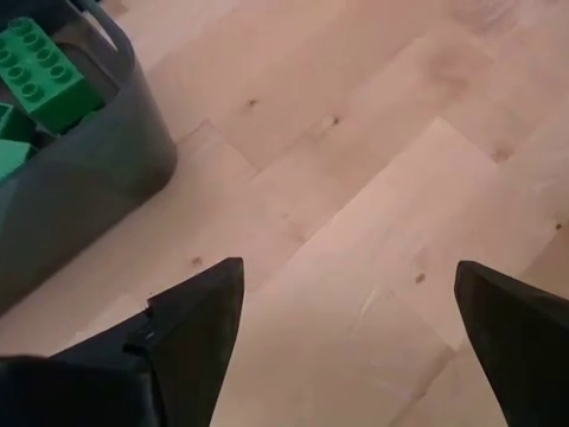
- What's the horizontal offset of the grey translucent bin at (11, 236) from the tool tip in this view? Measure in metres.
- left by 0.132 m
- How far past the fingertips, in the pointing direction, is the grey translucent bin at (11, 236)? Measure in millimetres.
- 43 mm
